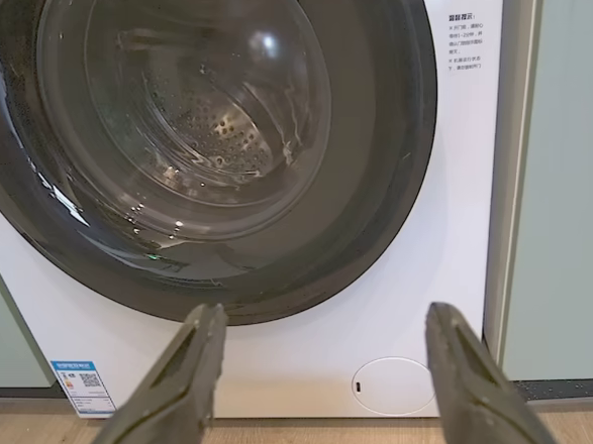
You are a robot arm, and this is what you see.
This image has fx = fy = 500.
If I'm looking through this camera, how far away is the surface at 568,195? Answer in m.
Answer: The depth is 0.531 m.
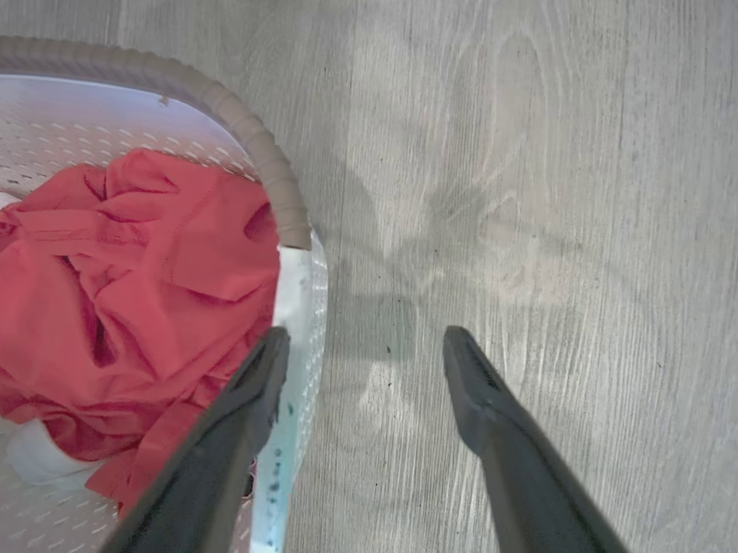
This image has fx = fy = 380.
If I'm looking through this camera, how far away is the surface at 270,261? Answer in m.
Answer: The depth is 0.205 m.
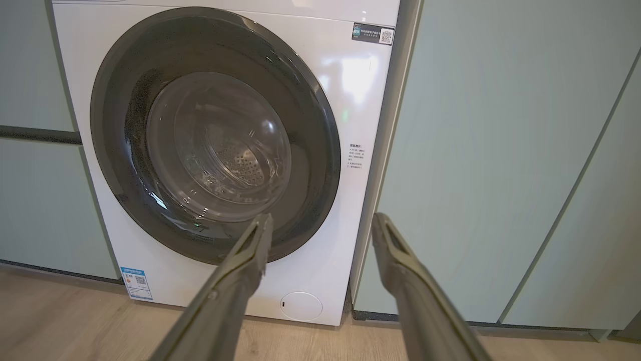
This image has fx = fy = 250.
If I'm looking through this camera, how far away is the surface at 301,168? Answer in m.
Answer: The depth is 0.489 m.
